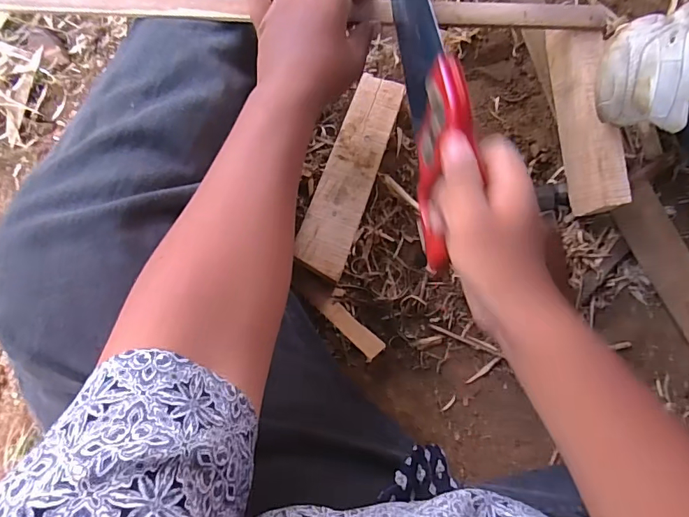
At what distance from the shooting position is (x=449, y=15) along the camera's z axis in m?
0.451

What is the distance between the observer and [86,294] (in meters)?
0.267

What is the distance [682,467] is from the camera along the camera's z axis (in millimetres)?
241

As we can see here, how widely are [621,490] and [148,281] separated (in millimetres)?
290

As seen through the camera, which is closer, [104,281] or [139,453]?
[139,453]

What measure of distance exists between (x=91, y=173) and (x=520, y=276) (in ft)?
0.926

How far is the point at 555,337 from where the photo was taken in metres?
0.263

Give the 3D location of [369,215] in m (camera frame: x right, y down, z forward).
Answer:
(0.028, -0.049, 0.509)

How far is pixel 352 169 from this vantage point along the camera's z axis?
0.484 meters

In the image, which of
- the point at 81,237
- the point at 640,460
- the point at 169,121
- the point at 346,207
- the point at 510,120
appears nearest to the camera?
the point at 640,460

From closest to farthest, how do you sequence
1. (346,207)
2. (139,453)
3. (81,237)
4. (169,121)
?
1. (139,453)
2. (81,237)
3. (169,121)
4. (346,207)

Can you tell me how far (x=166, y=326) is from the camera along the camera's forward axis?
23.3 cm

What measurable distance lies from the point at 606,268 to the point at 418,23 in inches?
13.97

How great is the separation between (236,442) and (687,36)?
0.486 m

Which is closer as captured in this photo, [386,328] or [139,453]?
[139,453]

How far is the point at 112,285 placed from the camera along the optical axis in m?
0.276

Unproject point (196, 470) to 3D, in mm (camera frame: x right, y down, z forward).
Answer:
(-63, 90, 190)

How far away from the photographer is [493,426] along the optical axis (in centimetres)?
51.1

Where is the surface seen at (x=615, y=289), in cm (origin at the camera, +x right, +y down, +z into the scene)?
(32.6, 3.7, 54.1)

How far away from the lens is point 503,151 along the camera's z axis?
1.050 ft

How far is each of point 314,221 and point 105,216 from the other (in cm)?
22.4

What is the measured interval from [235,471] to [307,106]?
25.0cm

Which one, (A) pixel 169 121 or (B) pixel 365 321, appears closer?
(A) pixel 169 121
